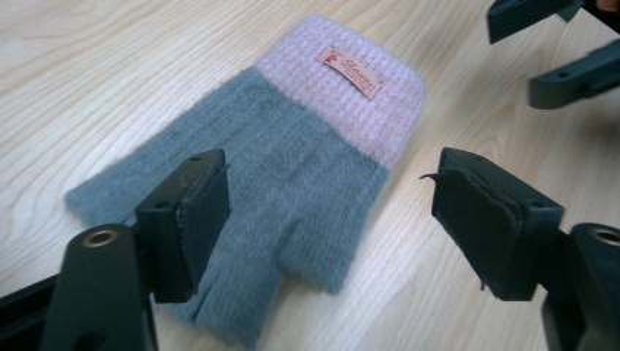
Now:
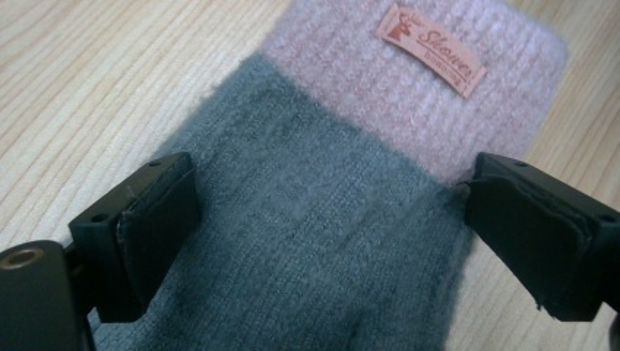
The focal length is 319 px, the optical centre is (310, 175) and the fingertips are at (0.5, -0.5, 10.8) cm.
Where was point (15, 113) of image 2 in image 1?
[73, 88]
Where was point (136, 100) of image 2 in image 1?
[162, 92]
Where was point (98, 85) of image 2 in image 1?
[136, 79]
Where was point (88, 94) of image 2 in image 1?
[128, 83]
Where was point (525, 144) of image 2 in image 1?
[405, 129]
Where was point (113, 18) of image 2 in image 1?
[152, 39]
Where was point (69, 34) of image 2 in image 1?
[119, 44]
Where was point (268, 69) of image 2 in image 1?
[256, 73]
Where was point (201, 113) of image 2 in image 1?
[211, 95]
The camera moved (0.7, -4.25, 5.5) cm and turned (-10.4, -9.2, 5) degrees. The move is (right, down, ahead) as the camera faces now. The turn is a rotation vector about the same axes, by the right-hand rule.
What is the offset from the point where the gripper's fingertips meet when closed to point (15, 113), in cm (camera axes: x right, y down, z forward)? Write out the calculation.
In image 1: (73, 88)
Lens distortion: small
Corrected for the turn = (73, 88) rotated by (10.4, 9.2, -5) degrees = (125, 53)
Disparity in x = 125 - 15 = 110 px
Pixels from centre = 125 - 310 = -185 px
Depth = (focal length · move right - pixels from centre · move ahead) / disparity = (319 · 0.7 - (-185) · 5.5) / 110 = (223.3 - (-1017.5)) / 110 = 1240.8 / 110 = 11.3 cm
Right of the camera ≈ -10.6 cm
Down from the camera ≈ -2.2 cm
Offset = (right, down, depth) - fingertips = (-10.6, -2.2, 11.3) - (0.5, -0.5, 10.8) = (-11.1, -1.7, 0.5) cm
Would the fingertips close on that exact spot? no
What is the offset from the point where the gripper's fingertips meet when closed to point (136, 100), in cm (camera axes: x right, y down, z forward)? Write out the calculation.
In image 1: (162, 92)
Lens distortion: small
Corrected for the turn = (162, 92) rotated by (10.4, 9.2, -5) degrees = (205, 45)
Disparity in x = 205 - 136 = 69 px
Pixels from centre = 205 - 310 = -105 px
Depth = (focal length · move right - pixels from centre · move ahead) / disparity = (319 · 0.7 - (-105) · 5.5) / 69 = (223.3 - (-577.5)) / 69 = 800.8 / 69 = 11.6 cm
Right of the camera = (x - centre x) · depth / focal length = (136 - 310) · 11.6 / 319 = -6.3 cm
Down from the camera = (y - centre y) · depth / focal length = (100 - 175) · 11.6 / 319 = -2.7 cm
Offset = (right, down, depth) - fingertips = (-6.3, -2.7, 11.6) - (0.5, -0.5, 10.8) = (-6.8, -2.2, 0.8) cm
Would the fingertips close on that exact spot? no
